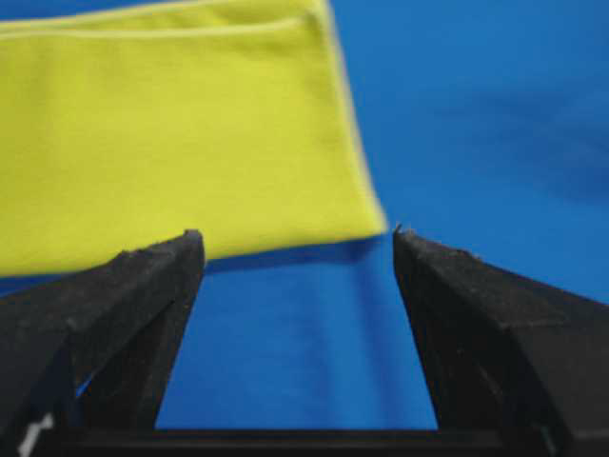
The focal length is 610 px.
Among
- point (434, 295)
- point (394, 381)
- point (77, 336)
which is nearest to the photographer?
point (77, 336)

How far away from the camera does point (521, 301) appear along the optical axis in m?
0.105

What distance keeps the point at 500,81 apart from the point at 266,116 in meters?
0.116

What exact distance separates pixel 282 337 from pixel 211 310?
33 millimetres

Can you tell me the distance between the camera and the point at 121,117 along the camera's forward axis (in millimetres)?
293

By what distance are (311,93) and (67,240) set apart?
13.6 centimetres

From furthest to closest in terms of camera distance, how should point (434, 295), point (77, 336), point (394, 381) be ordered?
point (394, 381) > point (434, 295) > point (77, 336)

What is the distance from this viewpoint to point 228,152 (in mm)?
291

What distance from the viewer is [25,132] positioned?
0.962ft

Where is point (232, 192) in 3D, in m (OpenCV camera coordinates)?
(-0.028, -0.015, 0.282)

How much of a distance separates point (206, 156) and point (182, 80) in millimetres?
47

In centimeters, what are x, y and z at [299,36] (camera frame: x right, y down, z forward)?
(0.3, -9.8, 31.5)

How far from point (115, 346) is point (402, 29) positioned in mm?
248

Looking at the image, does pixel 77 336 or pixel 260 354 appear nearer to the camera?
pixel 77 336

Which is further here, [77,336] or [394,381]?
[394,381]

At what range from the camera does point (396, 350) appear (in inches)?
10.24

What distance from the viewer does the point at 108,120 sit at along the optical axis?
293 millimetres

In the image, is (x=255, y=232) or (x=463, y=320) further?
(x=255, y=232)

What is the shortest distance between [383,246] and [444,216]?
0.032m

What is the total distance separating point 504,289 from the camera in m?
0.111

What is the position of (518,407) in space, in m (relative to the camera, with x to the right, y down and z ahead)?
(0.034, 0.027, 0.090)

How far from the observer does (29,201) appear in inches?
10.85

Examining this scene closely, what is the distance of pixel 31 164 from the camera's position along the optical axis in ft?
0.934
